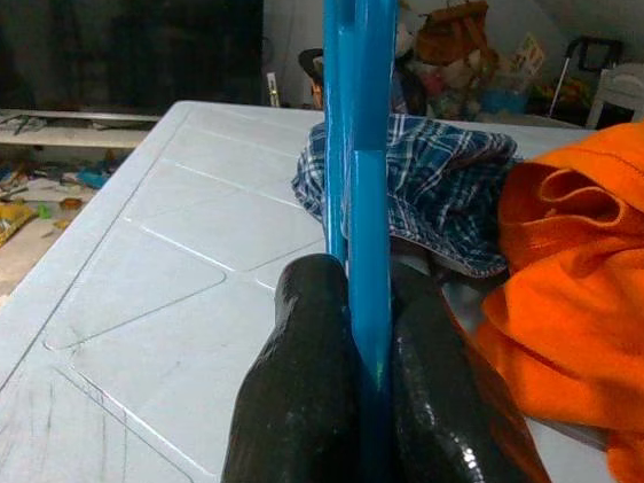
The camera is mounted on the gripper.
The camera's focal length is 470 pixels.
How far apart, point to point, are the spot at (189, 271) and the spot at (529, 288) in centimetres? Round it. Leave out the unit.
21

How far apart, point to point, are the spot at (389, 366) and the spot at (581, 452) in centimetres? Round it. Leave out the unit.
18

How far apart, point to point, are the spot at (552, 295) and the spot at (441, 212) in centimetres? Round it. Leave out the unit.
8

Guess how far the spot at (306, 250) is from the lens. (in centimetres) Round it. Leave out the unit.
35

Which one is farther, camera-wise: the spot at (529, 288) or the spot at (189, 271)?
spot at (189, 271)

How much distance separates the camera from the spot at (389, 366) in centimetres? Round it. Leave out the unit.
7

Distance of the spot at (441, 212) from the lens in centimetres? Round it. Leave out the unit.
27

Is the spot at (552, 295) less than 10 centimetres from the camera? Yes or no?
no

